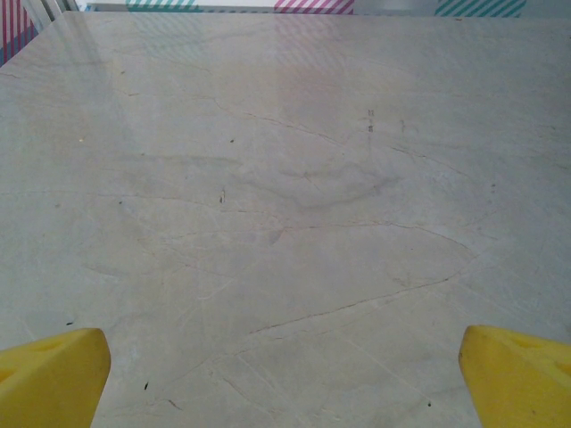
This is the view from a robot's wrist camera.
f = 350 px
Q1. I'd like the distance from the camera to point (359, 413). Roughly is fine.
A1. Roughly 5 inches.

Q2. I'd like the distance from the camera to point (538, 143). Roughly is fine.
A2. Roughly 9 inches.

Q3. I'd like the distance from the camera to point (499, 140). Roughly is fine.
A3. Roughly 9 inches.

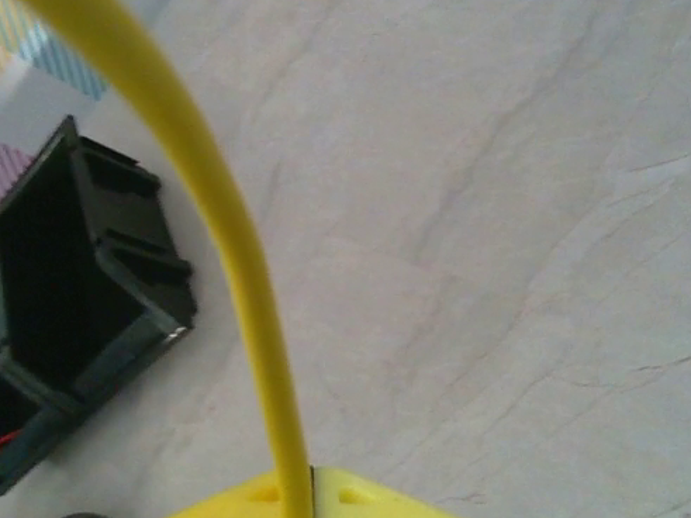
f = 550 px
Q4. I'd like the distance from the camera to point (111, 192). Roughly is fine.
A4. Roughly 15 inches.

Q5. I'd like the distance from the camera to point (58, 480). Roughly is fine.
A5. Roughly 16 inches.

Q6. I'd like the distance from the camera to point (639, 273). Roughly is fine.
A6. Roughly 9 inches.

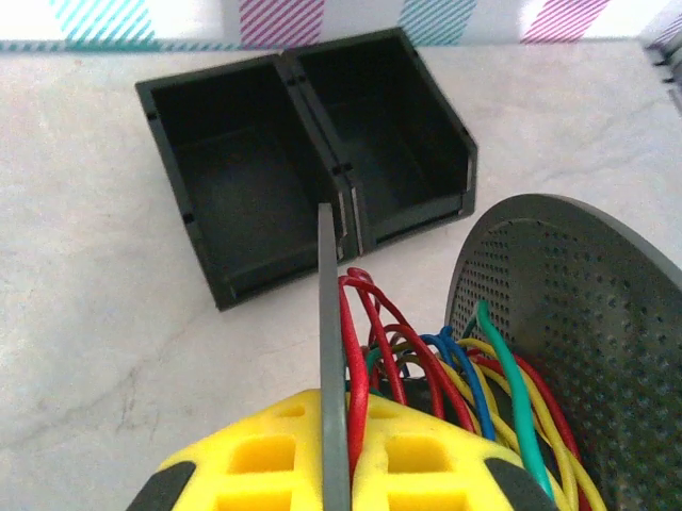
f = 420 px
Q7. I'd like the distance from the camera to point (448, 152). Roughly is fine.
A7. Roughly 15 inches.

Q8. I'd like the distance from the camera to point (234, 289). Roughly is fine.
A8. Roughly 12 inches.

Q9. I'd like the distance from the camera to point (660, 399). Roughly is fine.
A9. Roughly 3 inches.

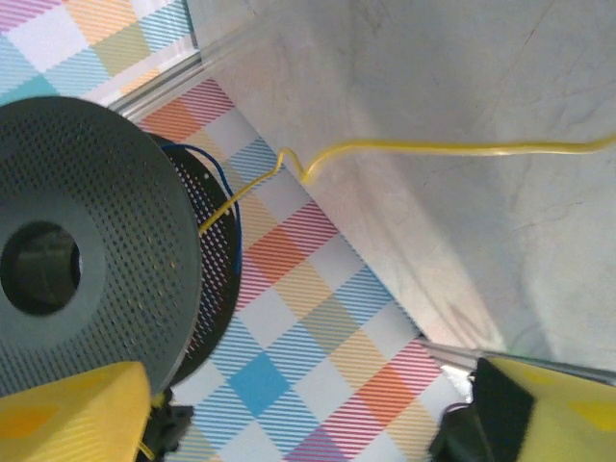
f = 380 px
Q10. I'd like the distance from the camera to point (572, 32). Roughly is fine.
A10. Roughly 7 inches.

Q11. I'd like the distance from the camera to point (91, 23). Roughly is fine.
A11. Roughly 23 inches.

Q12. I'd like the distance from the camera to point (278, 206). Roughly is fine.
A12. Roughly 31 inches.

